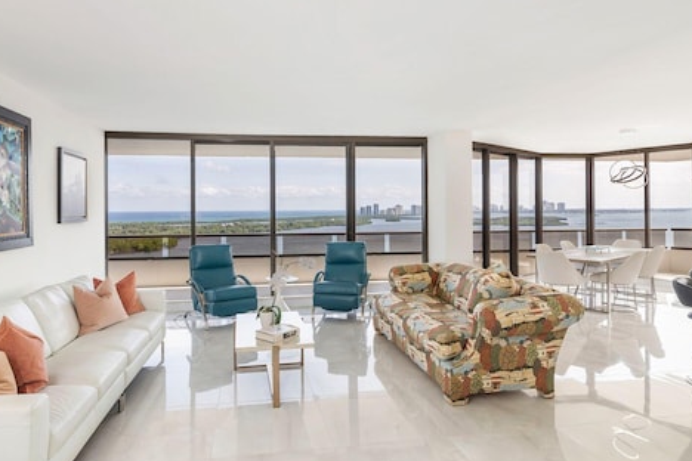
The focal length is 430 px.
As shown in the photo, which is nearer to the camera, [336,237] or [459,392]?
[459,392]

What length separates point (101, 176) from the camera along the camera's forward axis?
5.84 meters

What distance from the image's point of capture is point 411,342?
4.14 meters

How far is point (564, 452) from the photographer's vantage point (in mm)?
2892

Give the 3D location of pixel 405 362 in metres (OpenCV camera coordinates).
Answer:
(0.57, 1.29, 4.41)

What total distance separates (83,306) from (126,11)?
2615 millimetres

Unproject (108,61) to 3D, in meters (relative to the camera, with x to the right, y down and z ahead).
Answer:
(-1.85, -1.32, 3.14)

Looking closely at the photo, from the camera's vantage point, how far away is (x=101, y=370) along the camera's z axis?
2843 mm

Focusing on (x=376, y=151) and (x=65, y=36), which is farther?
(x=376, y=151)

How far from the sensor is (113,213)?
20.6 ft

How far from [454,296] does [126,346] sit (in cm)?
322

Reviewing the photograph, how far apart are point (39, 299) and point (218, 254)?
8.54 ft

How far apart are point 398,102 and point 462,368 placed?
279cm

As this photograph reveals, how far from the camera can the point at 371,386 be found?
3.83 meters

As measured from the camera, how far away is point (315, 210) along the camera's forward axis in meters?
7.12

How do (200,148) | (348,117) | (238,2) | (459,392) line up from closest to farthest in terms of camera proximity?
(238,2)
(459,392)
(348,117)
(200,148)

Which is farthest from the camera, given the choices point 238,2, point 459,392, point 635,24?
point 459,392

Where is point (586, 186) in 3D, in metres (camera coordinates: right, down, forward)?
(4.99, -0.95, 9.48)

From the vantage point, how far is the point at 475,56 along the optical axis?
131 inches

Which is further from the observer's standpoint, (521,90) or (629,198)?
(629,198)

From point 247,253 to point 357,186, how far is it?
86.6 inches

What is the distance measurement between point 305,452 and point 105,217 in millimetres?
4934

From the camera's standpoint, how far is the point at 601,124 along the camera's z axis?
622cm
